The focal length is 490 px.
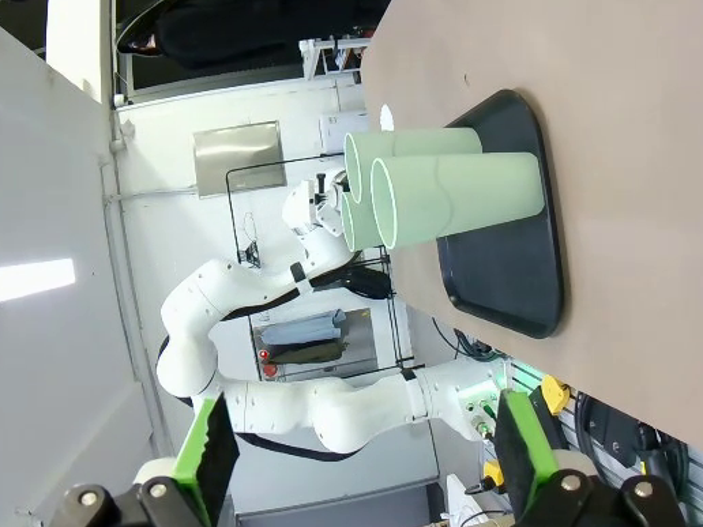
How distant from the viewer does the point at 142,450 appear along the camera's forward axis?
3.740m

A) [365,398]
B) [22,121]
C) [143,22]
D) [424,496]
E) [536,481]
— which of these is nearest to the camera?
[536,481]

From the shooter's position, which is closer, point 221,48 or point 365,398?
point 365,398

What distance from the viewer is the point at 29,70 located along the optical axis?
8.488 feet

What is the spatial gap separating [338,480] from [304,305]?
175.9cm

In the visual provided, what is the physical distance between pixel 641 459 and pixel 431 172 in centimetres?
42.5

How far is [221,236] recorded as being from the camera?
426.9 centimetres

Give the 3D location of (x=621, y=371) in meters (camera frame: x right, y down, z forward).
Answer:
(0.231, 0.091, 0.372)

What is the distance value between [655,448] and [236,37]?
2.425 metres

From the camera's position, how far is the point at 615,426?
22.90 inches

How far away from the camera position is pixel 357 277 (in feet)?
13.646

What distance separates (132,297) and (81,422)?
1.531 m

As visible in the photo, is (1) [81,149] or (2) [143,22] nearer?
(2) [143,22]

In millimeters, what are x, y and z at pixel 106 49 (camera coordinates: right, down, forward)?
(-2236, -1962, 3856)

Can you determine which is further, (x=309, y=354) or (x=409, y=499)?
(x=409, y=499)

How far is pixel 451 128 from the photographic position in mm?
582

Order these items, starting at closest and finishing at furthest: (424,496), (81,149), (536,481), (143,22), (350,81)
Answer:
(536,481)
(143,22)
(81,149)
(350,81)
(424,496)

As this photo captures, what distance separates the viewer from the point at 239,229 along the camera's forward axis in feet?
13.997

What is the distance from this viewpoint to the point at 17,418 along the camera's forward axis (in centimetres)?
204.3

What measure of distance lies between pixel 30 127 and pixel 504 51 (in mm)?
3166

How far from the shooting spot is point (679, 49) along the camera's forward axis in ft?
0.816

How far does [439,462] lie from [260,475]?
175.4 cm

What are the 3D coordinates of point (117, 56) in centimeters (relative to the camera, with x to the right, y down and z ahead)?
(-224.8, -199.8, 411.4)
